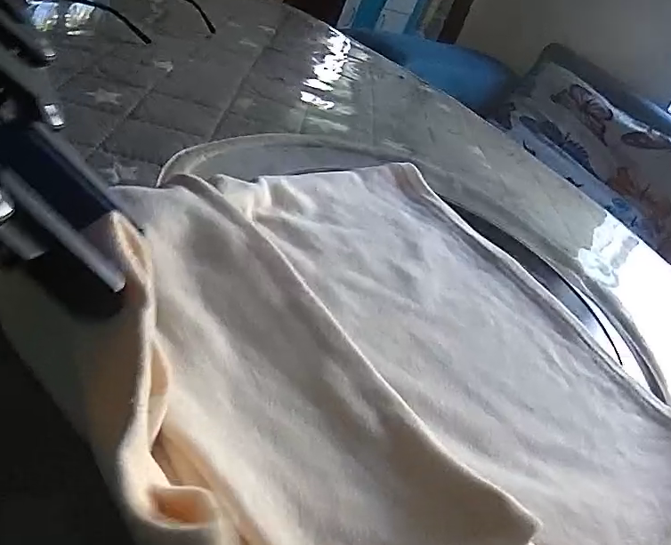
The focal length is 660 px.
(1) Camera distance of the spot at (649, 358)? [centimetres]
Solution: 39.7 centimetres
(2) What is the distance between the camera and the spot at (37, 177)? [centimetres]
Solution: 17.2 centimetres
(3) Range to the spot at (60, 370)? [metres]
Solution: 0.183 metres
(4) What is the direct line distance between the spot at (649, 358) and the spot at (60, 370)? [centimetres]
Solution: 35.9 centimetres
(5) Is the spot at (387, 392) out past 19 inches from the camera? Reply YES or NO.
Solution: NO
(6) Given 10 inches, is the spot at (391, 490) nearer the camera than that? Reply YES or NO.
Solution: YES
